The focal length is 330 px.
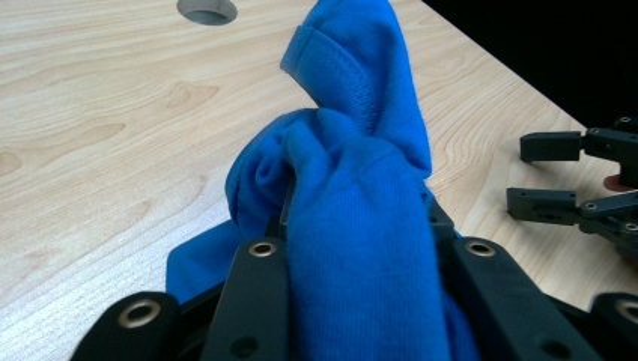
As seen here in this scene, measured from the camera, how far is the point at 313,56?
4.59 inches

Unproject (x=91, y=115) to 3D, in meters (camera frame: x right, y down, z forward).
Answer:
(-0.138, -0.040, 0.196)

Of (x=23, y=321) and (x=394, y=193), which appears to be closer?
(x=394, y=193)

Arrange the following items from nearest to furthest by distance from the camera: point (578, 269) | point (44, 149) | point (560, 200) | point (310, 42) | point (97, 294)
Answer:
point (310, 42)
point (97, 294)
point (44, 149)
point (560, 200)
point (578, 269)

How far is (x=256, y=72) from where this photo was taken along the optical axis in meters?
0.252

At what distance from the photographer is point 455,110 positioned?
288 millimetres

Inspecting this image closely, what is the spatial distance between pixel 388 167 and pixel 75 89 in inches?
8.50

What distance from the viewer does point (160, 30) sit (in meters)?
0.251

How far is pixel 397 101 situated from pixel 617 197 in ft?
0.597

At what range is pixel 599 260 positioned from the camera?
0.234 meters

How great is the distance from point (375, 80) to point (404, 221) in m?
0.054

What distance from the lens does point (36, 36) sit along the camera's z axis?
0.218m

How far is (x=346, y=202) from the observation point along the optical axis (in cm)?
7.6

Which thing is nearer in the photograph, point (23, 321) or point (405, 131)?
point (405, 131)

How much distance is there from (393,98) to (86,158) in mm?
173

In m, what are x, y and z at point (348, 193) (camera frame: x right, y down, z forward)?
(0.007, 0.003, 0.077)

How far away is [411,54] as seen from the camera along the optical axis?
1.051ft

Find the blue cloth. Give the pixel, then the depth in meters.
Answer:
(354, 203), 0.075 meters
